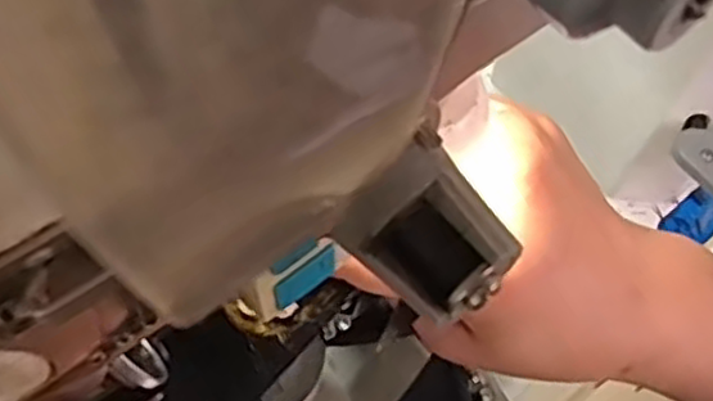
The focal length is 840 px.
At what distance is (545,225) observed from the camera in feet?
0.75

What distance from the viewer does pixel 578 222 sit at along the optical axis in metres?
0.24

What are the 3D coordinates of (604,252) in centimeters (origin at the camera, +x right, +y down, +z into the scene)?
(7.6, 1.6, 24.5)

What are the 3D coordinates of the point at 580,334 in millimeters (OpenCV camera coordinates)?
(66, 39, 237)

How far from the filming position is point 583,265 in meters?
0.23

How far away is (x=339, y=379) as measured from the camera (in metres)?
0.42

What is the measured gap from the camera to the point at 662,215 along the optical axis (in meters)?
0.47

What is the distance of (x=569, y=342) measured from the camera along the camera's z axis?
23.7 cm

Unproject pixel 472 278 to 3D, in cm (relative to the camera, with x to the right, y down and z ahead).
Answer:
(1.7, 1.1, 12.2)

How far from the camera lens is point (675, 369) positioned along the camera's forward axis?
0.841 feet

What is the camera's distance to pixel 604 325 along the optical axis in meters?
0.24

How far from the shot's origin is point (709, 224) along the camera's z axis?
453 millimetres
